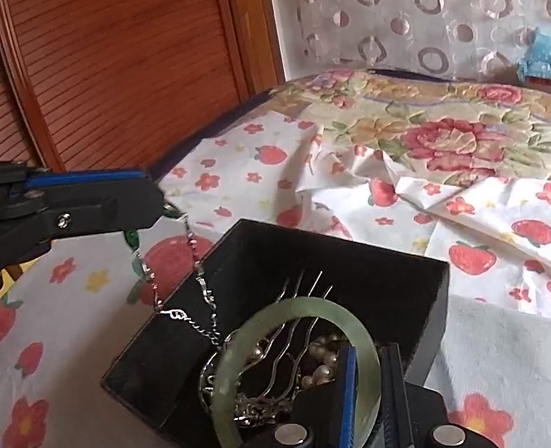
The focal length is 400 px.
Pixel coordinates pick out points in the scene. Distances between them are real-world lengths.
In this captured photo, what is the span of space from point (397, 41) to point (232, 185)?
1451 millimetres

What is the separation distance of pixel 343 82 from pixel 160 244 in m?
1.091

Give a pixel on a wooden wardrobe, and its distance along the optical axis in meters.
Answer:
(78,15), 0.787 meters

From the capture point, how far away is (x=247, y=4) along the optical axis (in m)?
1.922

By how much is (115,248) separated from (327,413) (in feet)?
1.086

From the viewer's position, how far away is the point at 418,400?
0.280 ft

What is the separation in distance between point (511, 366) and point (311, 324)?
0.363 feet

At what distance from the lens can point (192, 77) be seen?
3.744 ft

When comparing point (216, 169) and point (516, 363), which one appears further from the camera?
point (216, 169)

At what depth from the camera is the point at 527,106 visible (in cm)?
95.3

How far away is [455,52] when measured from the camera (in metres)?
1.683

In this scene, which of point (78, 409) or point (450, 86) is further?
point (450, 86)

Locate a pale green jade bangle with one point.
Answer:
[293,314]

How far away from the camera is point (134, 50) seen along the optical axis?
37.61 inches

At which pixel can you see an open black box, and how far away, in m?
[306, 255], 0.219 m

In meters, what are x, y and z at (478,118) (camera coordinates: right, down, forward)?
(0.545, -0.304, 0.978)

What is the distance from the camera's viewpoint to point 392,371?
9.7cm

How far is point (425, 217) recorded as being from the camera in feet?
2.263

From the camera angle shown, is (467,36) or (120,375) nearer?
(120,375)

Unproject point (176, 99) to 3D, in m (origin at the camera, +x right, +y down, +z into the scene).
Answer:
(-0.302, -0.360, 1.114)
